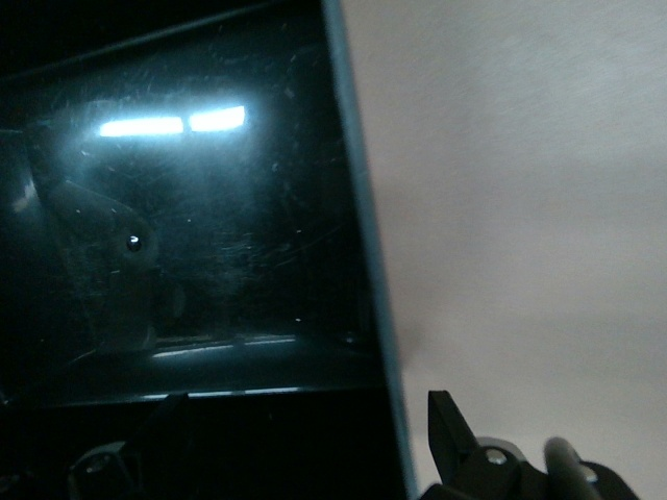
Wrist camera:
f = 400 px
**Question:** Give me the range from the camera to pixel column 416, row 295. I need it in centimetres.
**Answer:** About 23.5 centimetres

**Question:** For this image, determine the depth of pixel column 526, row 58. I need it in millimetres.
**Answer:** About 196 millimetres

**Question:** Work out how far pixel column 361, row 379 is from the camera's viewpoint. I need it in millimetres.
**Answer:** About 237 millimetres

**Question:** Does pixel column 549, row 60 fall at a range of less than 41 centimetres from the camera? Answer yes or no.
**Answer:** Yes

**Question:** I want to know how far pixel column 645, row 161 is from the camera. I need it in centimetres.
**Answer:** About 19.8 centimetres

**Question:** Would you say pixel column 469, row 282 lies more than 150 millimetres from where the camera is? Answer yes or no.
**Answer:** Yes

